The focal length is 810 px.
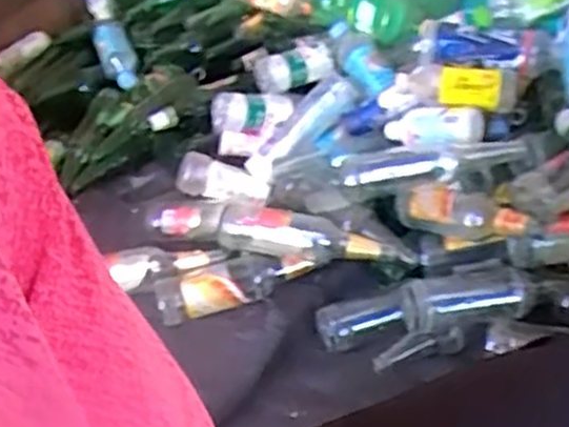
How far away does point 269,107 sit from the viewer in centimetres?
138.2

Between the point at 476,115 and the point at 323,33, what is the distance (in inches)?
14.47

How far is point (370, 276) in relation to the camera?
1.227 metres

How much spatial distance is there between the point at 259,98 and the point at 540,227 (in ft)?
1.776

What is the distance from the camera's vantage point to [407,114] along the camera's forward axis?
1210 mm

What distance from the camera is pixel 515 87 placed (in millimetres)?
1194

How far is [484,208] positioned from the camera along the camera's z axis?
1.088m

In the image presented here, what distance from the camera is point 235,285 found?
1195mm

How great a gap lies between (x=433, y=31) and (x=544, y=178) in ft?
0.999

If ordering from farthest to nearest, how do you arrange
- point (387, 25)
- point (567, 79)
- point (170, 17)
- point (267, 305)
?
1. point (170, 17)
2. point (387, 25)
3. point (267, 305)
4. point (567, 79)

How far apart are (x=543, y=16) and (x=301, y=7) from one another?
458 millimetres

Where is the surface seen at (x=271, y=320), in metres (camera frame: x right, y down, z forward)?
(-0.018, 0.155, 1.183)

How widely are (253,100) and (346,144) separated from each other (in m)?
0.181

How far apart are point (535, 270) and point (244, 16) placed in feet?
2.470

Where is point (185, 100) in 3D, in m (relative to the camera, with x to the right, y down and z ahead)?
(-0.180, -0.206, 1.486)

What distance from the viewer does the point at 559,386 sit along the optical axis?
1.458 feet

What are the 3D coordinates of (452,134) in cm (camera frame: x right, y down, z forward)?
(24.0, -11.3, 115.5)

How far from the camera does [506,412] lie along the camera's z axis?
1.505ft

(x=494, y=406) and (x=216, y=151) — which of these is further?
(x=216, y=151)

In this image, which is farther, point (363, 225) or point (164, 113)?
point (164, 113)

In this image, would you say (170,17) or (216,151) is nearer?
(216,151)

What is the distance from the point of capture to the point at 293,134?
4.292ft

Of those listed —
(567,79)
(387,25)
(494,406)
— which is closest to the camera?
(494,406)
